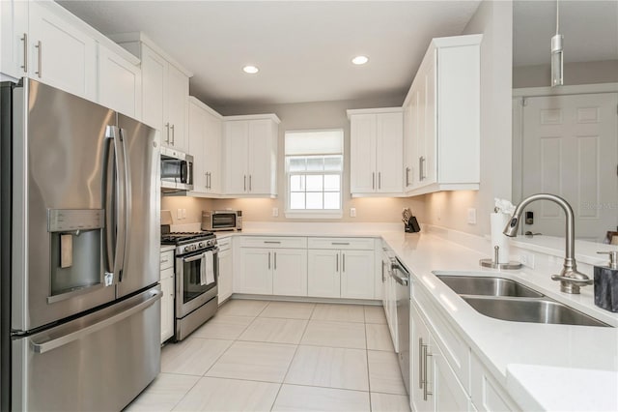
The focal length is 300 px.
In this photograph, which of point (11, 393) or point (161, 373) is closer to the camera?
point (11, 393)

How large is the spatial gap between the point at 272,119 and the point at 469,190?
9.12 feet

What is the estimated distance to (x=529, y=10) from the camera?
2326 millimetres

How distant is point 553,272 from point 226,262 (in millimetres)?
3205

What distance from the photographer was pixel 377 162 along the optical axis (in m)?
3.93

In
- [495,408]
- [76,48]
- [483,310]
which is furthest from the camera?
[76,48]

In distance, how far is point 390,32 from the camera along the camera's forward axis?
2592 mm

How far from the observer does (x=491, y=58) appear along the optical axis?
2061mm

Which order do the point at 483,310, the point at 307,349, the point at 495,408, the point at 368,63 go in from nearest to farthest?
the point at 495,408
the point at 483,310
the point at 307,349
the point at 368,63

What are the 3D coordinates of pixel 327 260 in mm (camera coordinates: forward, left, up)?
(3758, -238, -690)

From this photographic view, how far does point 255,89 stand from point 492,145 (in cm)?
291

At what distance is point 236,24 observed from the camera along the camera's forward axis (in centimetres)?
248

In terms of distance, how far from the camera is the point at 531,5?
2.27 meters

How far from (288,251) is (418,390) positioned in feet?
8.10

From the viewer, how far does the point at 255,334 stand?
288cm

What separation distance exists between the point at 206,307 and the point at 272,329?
73 centimetres

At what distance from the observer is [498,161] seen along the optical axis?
6.64 ft

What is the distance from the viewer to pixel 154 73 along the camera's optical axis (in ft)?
8.90

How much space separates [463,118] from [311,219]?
2548 millimetres

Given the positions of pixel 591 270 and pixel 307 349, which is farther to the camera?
pixel 307 349

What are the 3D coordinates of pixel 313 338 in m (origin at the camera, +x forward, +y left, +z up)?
(2.77, -0.04, -1.24)

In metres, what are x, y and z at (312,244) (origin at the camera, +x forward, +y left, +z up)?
(3.79, -0.04, -0.49)

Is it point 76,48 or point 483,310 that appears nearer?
point 483,310
